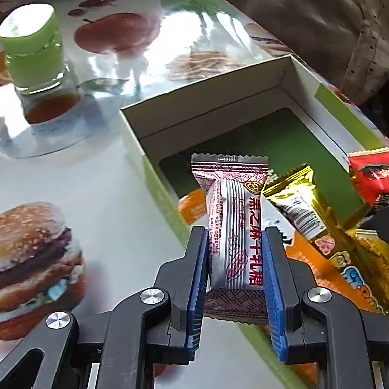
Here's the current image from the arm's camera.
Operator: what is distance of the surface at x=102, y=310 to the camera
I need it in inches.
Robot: Roughly 6.4 in.
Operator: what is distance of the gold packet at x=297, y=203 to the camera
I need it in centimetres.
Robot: Estimated at 17.7 cm.
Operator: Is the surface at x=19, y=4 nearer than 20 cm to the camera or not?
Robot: Nope.
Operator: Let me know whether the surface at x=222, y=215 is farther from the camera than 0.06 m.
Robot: Yep.
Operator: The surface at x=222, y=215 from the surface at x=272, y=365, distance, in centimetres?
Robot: Close to 9.4 cm.
